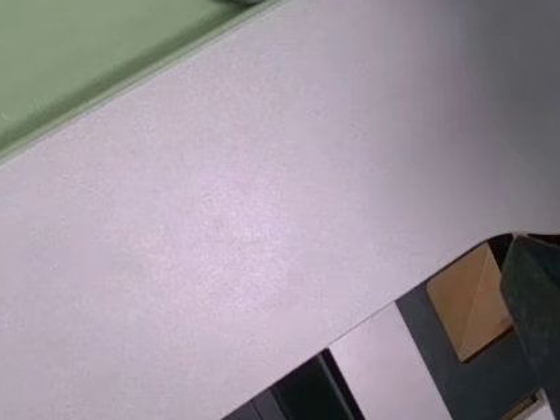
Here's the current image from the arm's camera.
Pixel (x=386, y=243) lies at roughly 406 mm from the camera.
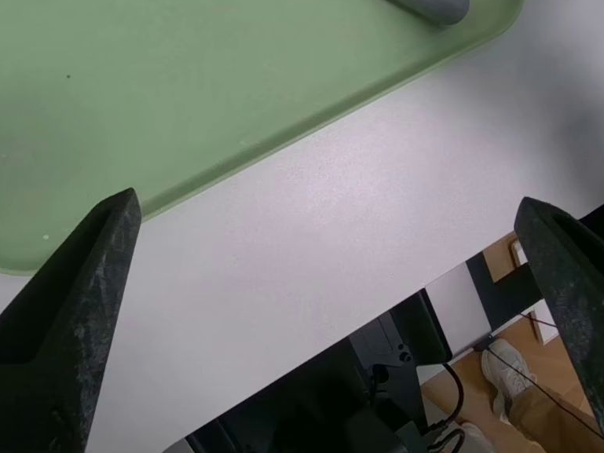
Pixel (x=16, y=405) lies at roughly 67 mm from the camera.
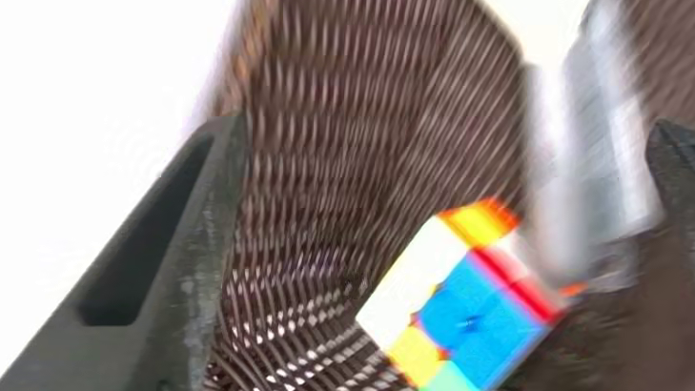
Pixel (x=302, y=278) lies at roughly 314 mm from the camera.
